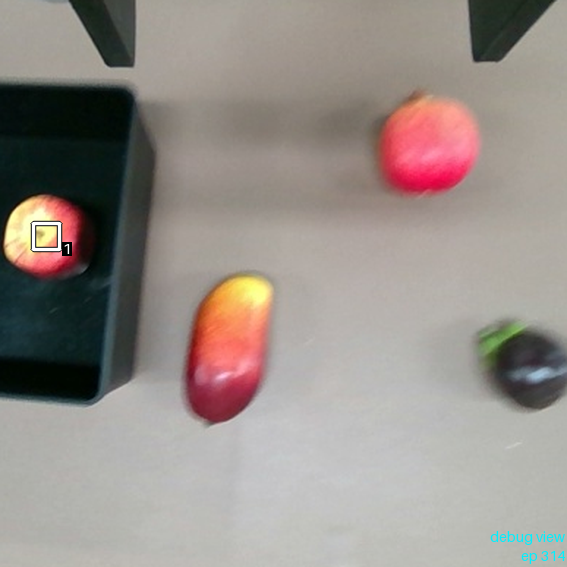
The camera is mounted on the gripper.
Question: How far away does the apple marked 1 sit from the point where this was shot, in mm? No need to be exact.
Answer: 456

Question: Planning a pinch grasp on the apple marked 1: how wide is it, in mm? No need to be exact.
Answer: 70

